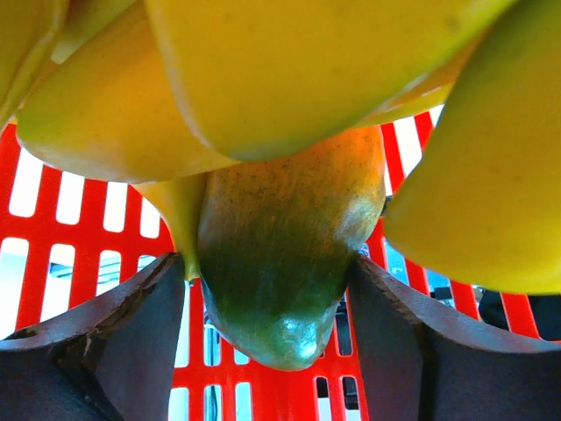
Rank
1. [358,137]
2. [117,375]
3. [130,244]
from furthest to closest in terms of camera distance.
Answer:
[130,244] → [358,137] → [117,375]

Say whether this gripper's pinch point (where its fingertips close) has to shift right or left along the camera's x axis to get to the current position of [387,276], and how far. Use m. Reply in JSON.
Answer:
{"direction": "right", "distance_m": 0.038}

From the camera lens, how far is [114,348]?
0.070 metres

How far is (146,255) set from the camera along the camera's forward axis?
148 millimetres

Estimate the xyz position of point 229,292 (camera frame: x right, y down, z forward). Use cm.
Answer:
(-1.7, 2.7, 12.2)

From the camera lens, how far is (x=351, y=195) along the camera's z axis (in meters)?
0.114

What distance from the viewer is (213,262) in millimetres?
124

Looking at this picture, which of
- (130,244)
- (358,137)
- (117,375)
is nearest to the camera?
(117,375)

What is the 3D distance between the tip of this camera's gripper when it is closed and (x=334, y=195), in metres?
0.050

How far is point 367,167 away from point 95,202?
10.0cm

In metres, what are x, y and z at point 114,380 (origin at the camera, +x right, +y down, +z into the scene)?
(-0.032, 0.033, 0.070)

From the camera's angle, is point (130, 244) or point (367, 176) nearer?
point (367, 176)

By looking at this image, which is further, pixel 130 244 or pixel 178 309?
pixel 130 244

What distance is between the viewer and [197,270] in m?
0.136

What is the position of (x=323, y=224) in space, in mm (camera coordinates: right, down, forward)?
(12, 5, 113)

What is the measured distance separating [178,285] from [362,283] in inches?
2.29

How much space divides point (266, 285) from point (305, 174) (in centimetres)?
3.7

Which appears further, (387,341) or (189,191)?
(189,191)

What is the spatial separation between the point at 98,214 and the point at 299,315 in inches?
3.28

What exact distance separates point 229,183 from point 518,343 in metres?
0.083

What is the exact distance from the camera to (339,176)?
0.111 m

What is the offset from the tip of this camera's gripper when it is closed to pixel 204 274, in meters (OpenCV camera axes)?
(-0.020, 0.001, -0.019)

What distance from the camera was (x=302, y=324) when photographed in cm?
12.3

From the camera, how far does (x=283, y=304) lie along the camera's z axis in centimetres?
11.9

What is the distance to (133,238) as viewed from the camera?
14.6cm
